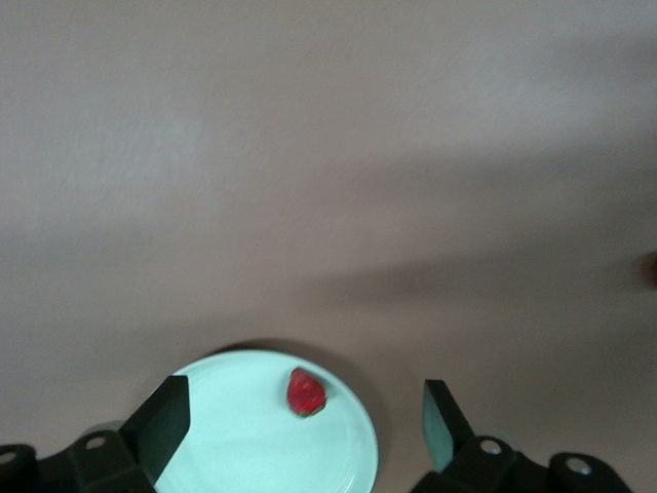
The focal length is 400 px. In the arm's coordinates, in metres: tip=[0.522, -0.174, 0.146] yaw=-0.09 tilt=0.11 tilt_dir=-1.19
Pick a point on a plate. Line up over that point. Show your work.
Plate: pixel (237, 441)
Going straight down, the gripper lands at: (308, 295)
Gap right in the image ≈ -0.064 m
Gap up in the image ≈ -0.126 m
Image right, in the arm's axes = (cos(yaw), sin(yaw)) = (cos(-0.09), sin(-0.09)) = (0.996, -0.090)
Image up, in the arm's axes = (-sin(yaw), cos(yaw)) = (0.090, 0.996)
Move = gap right * image right + gap up * image up = -0.064 * (0.996, -0.090) + (-0.126) * (0.090, 0.996) = (-0.075, -0.120) m
Target = tip + move = (0.522, -0.174) + (-0.075, -0.120) = (0.447, -0.294) m
Length of the move = sqrt((-0.075)^2 + (-0.120)^2) = 0.142 m
Already lined up (within 0.02 m)? 0.142 >= 0.02, so no
